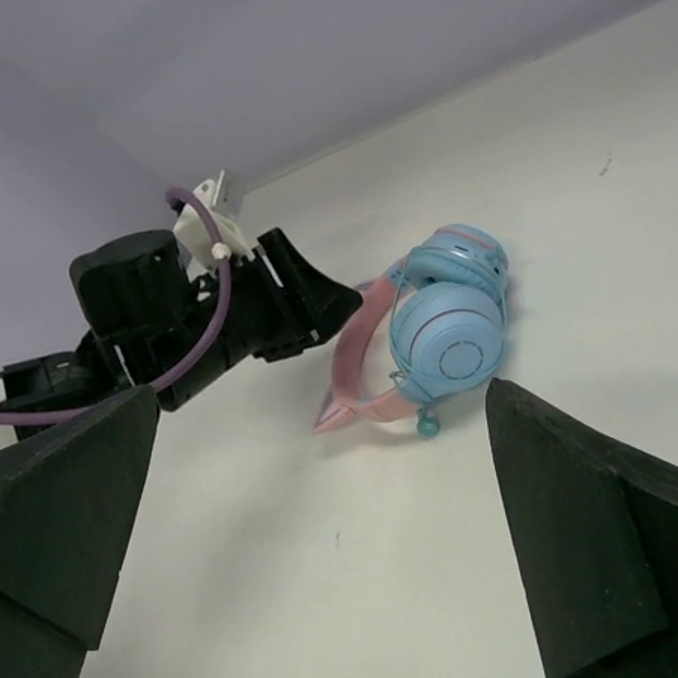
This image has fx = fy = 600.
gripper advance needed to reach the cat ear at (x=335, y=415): 19.4 cm
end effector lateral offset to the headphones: right by 8.1 cm
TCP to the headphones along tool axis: 18.3 cm
